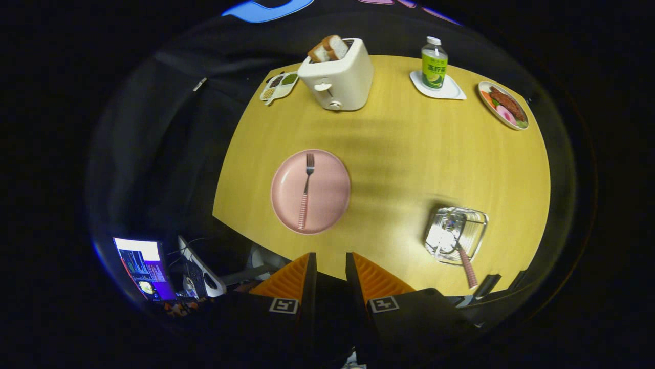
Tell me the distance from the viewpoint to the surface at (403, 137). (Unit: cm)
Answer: approximately 34 centimetres
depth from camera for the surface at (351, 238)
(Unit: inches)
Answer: approximately 14 inches
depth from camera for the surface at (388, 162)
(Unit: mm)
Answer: approximately 343 millimetres
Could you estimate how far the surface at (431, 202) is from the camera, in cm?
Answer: approximately 30 centimetres
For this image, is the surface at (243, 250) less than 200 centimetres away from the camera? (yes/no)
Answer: yes
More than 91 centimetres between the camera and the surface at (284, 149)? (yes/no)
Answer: no
